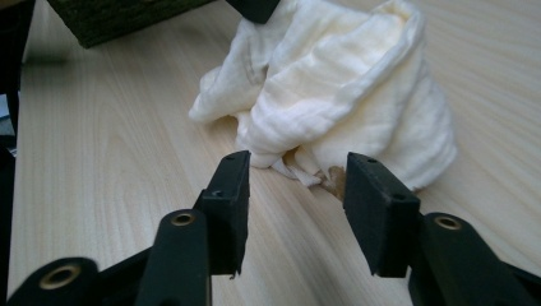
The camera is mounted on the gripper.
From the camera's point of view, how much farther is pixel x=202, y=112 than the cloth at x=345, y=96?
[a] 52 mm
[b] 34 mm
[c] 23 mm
a
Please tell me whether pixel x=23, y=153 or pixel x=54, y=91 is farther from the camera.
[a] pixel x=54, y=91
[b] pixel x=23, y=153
a
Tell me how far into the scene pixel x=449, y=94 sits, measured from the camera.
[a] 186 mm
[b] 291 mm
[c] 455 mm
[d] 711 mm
a
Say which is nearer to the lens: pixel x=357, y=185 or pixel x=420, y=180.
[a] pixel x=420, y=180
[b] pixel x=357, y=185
b
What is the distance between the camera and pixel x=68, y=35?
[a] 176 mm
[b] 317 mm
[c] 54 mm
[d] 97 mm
b
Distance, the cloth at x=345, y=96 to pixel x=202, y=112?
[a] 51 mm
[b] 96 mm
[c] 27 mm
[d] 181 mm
b
